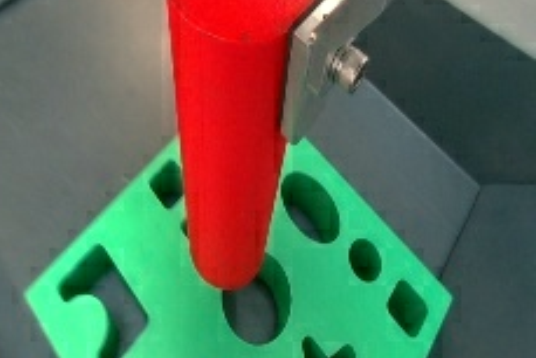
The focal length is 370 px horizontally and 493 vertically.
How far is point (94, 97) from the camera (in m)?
0.390
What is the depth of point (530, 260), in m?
0.302
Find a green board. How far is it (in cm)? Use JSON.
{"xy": [352, 300], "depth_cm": 27.7}
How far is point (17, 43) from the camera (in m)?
0.409
